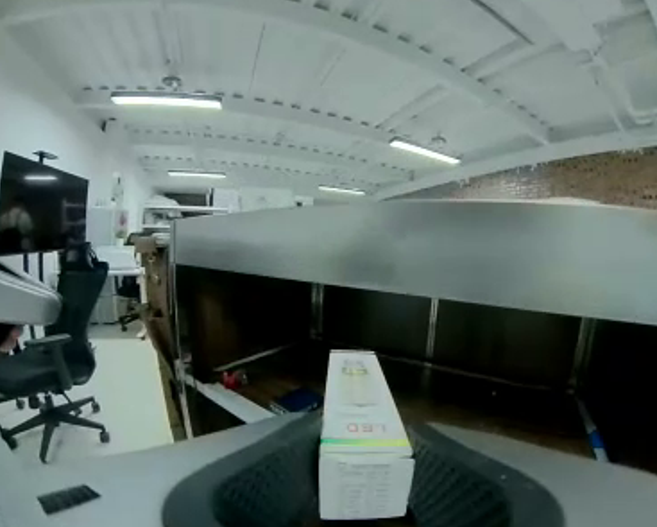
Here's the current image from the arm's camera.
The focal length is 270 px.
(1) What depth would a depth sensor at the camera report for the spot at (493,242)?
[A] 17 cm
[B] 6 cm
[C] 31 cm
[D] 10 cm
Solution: A
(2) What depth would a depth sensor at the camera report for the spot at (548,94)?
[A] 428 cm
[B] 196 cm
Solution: B
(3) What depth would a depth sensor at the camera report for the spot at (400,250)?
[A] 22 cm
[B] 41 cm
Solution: A
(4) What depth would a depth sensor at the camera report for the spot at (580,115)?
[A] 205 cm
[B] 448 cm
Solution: A
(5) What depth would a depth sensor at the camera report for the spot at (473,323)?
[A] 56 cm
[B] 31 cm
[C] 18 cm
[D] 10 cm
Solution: A
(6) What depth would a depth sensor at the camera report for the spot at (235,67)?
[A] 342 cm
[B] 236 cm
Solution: B
